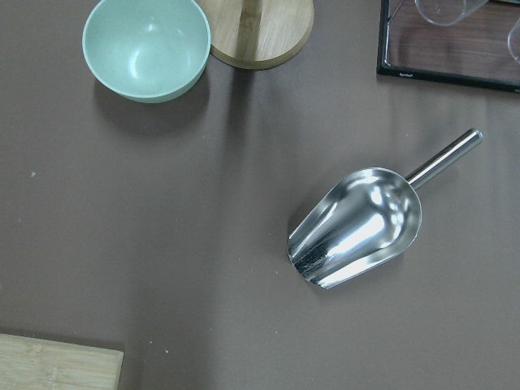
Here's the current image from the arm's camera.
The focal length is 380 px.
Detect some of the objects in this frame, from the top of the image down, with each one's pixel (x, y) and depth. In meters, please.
round wooden stand: [248, 34], 0.456 m
light green bowl: [150, 51], 0.446 m
metal scoop: [370, 217], 0.409 m
wooden cutting board: [26, 363], 0.376 m

